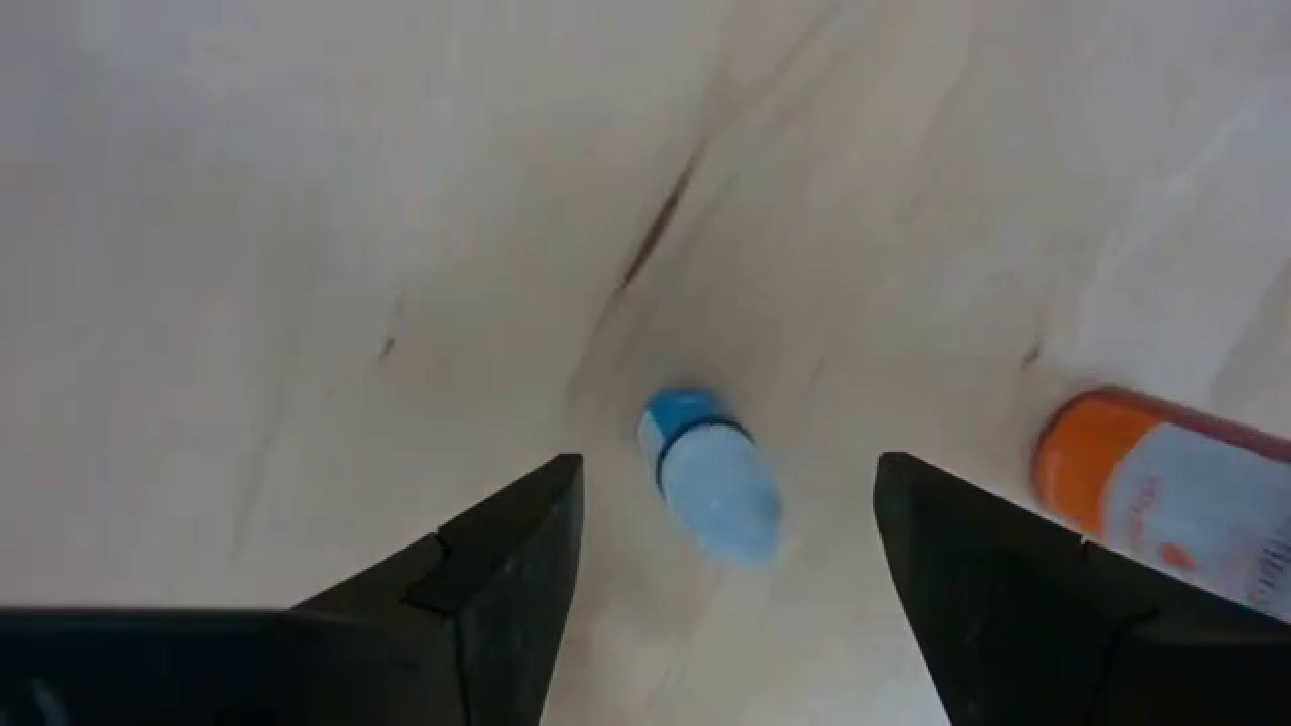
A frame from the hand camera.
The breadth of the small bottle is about 1.8 cm.
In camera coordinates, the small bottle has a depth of 10.7 cm.
